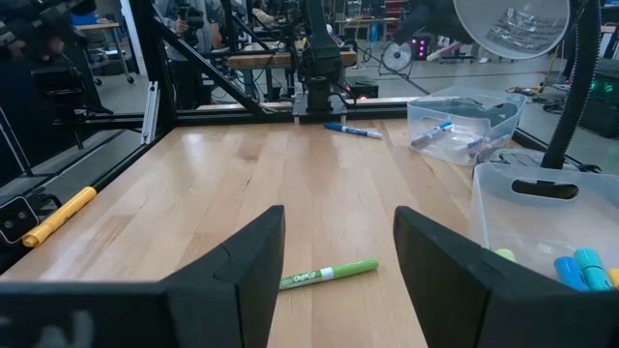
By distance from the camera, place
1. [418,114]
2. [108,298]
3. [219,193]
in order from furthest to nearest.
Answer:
[418,114], [219,193], [108,298]

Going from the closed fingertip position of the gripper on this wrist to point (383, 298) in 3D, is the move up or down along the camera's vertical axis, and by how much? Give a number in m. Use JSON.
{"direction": "down", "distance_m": 0.094}

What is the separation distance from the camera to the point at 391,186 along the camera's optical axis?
0.466 metres

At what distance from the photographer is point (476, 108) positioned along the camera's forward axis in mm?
611

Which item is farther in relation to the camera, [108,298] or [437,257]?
[437,257]

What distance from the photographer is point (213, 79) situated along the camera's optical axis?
28.77 inches

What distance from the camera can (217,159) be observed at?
59.2cm

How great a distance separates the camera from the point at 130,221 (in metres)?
0.416

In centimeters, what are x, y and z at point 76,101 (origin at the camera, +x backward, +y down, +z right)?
(-82.2, -19.3, -61.5)

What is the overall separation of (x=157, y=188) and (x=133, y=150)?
8.09 inches

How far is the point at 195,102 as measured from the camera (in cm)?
83.6

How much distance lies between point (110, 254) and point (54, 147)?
1.842 ft

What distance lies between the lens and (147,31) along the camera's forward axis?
0.674 meters

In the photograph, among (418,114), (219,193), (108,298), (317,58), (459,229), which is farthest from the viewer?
(317,58)

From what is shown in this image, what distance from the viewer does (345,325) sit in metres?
0.262

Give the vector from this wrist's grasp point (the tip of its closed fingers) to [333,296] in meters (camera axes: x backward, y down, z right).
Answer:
(-0.180, 0.094, 0.012)

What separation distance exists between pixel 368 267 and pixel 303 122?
19.51 inches

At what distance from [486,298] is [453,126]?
20.31 inches

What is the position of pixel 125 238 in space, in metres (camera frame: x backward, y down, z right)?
(-0.383, 0.078, -0.226)

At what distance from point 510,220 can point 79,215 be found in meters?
0.567

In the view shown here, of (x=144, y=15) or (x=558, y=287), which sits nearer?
(x=558, y=287)

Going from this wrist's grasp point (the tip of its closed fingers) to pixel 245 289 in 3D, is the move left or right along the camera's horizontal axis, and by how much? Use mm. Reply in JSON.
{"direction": "left", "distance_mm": 23}

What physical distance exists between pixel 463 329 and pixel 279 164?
49.5 centimetres

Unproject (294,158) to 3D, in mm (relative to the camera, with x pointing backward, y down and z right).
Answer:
(-578, -31, -26)

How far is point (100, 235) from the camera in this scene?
392 millimetres

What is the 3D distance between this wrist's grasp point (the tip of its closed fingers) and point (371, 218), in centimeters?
29.7
